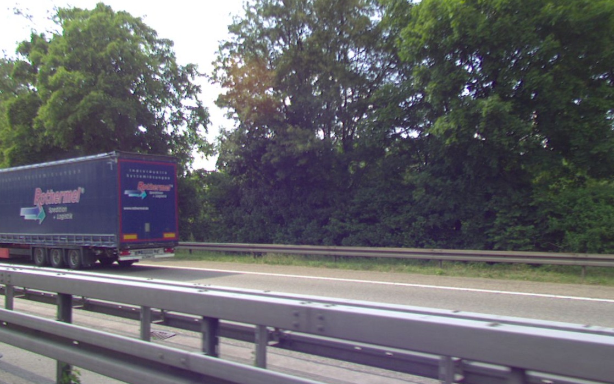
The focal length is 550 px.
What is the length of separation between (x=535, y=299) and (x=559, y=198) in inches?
276

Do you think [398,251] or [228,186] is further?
[228,186]

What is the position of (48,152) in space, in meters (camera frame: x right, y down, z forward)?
(-16.25, -2.45, 33.55)

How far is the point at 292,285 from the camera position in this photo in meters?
14.7

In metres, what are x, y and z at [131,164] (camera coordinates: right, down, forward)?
(-5.67, -0.87, 17.37)

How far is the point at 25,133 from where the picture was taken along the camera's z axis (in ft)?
120

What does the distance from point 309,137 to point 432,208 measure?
5.27 m

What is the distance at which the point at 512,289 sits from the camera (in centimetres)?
1358

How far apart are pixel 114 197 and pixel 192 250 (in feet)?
10.2

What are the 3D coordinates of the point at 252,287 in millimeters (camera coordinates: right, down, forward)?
(-1453, 2451, 14382)

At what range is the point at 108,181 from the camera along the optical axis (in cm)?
1814

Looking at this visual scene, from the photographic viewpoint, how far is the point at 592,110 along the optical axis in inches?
677

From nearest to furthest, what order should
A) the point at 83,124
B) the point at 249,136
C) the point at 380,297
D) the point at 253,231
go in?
the point at 380,297 < the point at 249,136 < the point at 253,231 < the point at 83,124

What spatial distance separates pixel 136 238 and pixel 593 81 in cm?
1533

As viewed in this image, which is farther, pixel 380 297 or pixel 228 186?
pixel 228 186

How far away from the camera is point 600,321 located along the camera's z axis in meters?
9.51

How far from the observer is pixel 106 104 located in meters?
28.9

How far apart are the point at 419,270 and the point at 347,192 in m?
7.81

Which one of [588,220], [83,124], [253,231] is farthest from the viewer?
[83,124]

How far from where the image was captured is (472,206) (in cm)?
1917

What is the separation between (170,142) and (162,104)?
8.26 feet

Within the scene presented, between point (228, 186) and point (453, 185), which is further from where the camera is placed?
point (228, 186)

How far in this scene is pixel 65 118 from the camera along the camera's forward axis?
29.3 metres
